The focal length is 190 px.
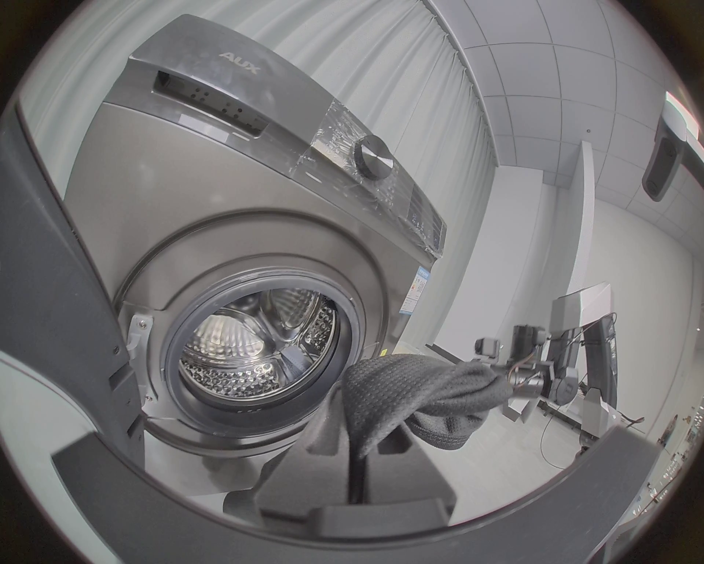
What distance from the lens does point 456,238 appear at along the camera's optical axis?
176.3cm

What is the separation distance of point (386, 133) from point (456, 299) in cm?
216.0

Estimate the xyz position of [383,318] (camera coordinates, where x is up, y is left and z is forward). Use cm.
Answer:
(-7.6, -6.4, 38.0)

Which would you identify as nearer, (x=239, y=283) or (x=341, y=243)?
(x=239, y=283)

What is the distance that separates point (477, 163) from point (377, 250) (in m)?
2.30

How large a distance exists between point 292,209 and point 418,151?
3.923 feet

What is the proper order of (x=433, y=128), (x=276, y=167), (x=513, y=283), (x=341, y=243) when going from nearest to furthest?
1. (x=276, y=167)
2. (x=341, y=243)
3. (x=433, y=128)
4. (x=513, y=283)

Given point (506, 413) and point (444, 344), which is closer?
point (506, 413)

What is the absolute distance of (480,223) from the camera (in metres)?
2.21

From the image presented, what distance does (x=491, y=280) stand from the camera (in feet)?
6.80

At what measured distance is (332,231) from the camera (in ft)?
0.79

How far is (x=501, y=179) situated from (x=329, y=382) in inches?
128.38

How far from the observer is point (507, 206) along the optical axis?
202.3 cm

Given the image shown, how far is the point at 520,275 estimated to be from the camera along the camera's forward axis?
1.87 m

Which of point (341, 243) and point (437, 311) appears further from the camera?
point (437, 311)

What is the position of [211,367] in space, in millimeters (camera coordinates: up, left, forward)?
(-226, 368, 403)

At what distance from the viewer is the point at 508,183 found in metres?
2.02

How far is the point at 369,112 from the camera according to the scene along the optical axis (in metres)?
0.71

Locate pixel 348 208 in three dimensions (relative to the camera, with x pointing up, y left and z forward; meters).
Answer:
(0.092, 0.004, 0.230)

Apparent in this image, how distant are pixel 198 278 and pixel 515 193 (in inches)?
127.45

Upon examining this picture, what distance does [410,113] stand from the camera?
0.85m

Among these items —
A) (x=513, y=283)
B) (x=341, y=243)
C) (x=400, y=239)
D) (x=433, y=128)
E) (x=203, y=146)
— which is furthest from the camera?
(x=513, y=283)

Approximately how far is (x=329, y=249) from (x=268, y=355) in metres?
0.50
